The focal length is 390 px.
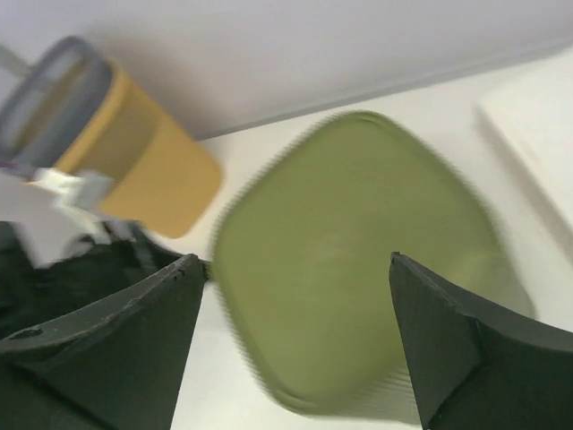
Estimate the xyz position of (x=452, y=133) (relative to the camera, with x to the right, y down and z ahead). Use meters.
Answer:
(0.278, -0.136, 0.629)

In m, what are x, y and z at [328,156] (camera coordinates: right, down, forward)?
(0.035, -0.049, 0.317)

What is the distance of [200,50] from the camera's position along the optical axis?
731mm

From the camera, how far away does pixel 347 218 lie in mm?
291

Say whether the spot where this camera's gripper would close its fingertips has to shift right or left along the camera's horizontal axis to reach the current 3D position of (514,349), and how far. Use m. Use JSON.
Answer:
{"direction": "right", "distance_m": 0.036}

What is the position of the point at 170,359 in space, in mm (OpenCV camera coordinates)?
(-34, 43, 114)

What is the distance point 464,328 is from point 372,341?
0.18 metres

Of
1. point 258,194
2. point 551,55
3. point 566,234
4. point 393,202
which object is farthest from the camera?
point 551,55

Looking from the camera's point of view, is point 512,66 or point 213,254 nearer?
point 213,254

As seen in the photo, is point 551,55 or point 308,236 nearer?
point 308,236

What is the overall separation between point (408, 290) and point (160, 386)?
0.08 metres

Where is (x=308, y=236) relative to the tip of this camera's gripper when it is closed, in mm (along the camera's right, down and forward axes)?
(14, -1, 154)

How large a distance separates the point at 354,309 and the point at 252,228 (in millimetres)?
116

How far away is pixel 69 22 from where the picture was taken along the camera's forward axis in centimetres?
71.7

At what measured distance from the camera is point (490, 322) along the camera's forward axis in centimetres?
8.0

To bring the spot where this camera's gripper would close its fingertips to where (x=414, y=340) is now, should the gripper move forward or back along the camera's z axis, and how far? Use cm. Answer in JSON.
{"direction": "back", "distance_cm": 3.1}

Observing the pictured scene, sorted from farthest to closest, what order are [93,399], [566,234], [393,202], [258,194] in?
1. [566,234]
2. [258,194]
3. [393,202]
4. [93,399]

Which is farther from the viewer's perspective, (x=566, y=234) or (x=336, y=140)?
(x=566, y=234)

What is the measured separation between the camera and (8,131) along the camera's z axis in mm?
708

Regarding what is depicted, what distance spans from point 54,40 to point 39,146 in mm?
338

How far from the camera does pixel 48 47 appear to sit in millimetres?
784

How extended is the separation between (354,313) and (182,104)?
29.49 inches

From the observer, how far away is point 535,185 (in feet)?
1.55

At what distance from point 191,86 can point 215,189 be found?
22.4 cm

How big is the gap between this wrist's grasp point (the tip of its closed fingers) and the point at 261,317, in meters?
0.16

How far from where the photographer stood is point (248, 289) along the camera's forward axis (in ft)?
1.02

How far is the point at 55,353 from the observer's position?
0.202ft
